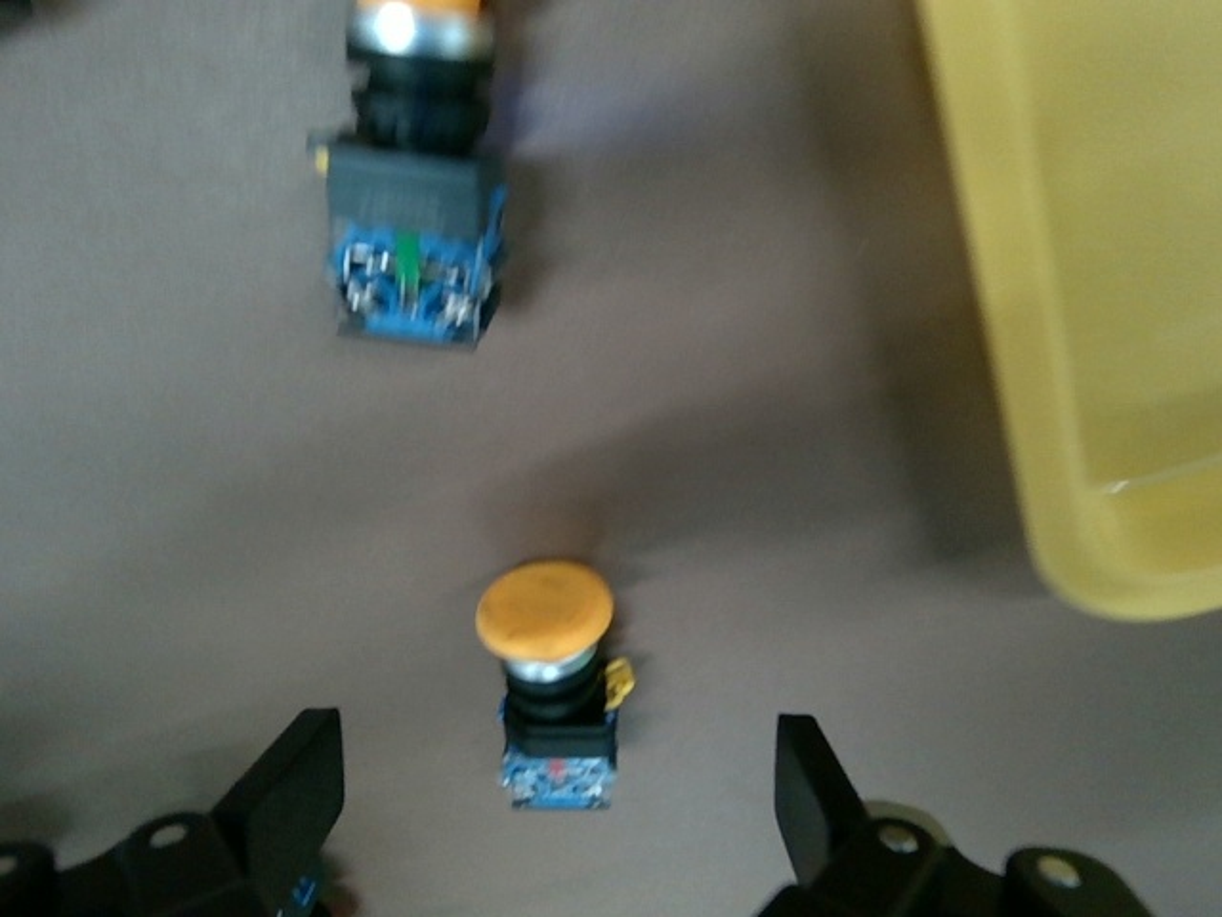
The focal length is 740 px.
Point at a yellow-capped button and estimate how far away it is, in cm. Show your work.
Pixel: (548, 610)
Opposite edges: (478, 610), (611, 610)
Apparent size = 611 - 478 = 133 px
Real size ≈ 3.7 cm
Distance from the camera = focal length × real size / apparent size = 740 × 3.7 / 133 = 20.6 cm
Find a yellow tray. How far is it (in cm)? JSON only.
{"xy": [1079, 104], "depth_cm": 16.2}
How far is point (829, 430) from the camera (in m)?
0.20
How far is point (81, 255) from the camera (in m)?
0.19
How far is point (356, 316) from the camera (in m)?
0.17
